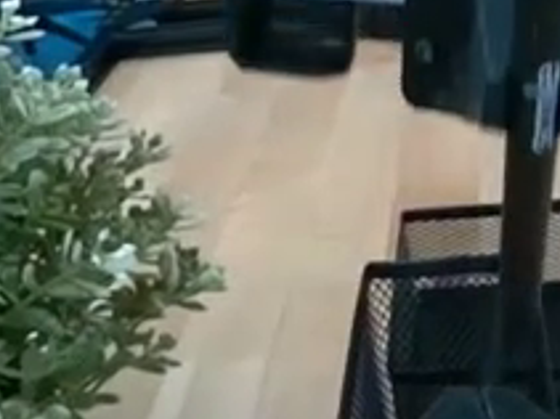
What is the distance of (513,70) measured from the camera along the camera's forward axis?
151mm

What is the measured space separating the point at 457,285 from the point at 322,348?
0.144 metres

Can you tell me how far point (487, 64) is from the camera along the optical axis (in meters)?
0.167

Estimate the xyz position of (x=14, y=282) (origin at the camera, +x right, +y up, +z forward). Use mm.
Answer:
(-65, -19, 223)

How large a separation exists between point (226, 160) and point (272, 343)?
0.631ft

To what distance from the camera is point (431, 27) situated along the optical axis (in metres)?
0.214

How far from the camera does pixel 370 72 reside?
2.120ft

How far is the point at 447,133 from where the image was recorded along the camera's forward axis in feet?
1.779

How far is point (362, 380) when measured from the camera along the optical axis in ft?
0.744

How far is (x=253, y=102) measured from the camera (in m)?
0.635

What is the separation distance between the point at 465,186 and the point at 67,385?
31.1 cm

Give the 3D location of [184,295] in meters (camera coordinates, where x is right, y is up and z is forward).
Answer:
(-0.027, -0.026, 0.259)

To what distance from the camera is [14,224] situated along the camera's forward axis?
0.229 meters

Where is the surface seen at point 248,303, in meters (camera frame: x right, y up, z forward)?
(-0.014, -0.047, 0.431)

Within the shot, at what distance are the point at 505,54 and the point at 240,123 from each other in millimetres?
455

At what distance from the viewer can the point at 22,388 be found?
216 mm
